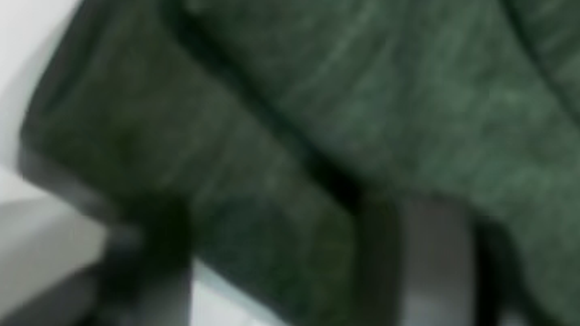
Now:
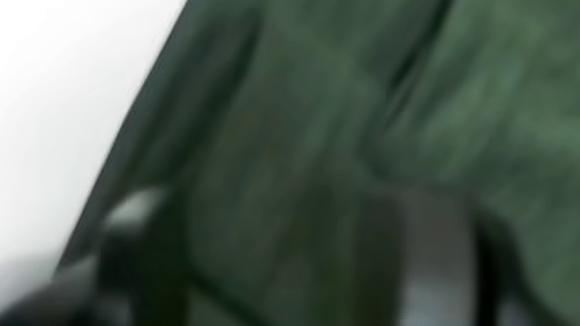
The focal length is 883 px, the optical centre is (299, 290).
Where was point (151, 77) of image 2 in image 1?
out of view
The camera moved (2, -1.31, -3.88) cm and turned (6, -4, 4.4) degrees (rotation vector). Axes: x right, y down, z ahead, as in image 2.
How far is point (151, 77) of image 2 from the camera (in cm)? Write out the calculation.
Match in image 1: out of view, so can't triangulate
Depth ≈ 17.4 cm
